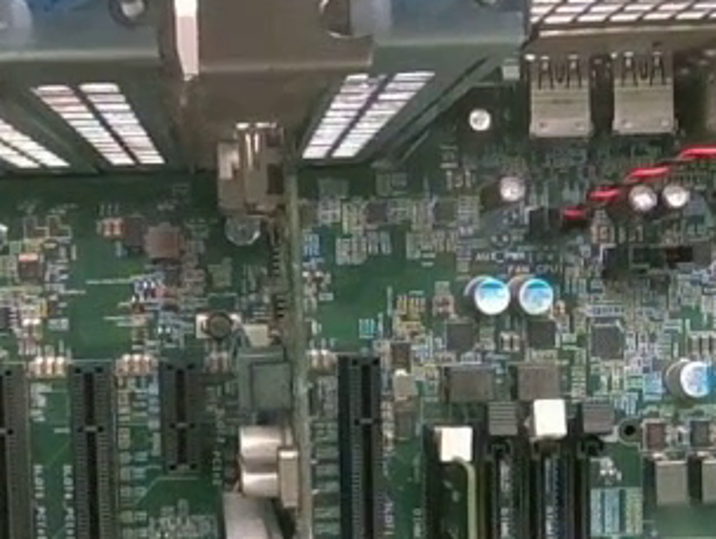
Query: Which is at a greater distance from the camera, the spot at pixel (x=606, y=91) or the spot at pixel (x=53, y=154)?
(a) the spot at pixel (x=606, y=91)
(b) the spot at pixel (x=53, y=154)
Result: a
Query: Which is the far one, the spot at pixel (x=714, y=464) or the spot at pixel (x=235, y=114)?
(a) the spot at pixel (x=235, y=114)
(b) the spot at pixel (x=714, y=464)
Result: b
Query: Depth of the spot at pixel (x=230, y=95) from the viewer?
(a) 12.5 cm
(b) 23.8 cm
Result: a
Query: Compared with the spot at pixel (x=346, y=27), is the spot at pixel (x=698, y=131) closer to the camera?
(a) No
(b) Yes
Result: a
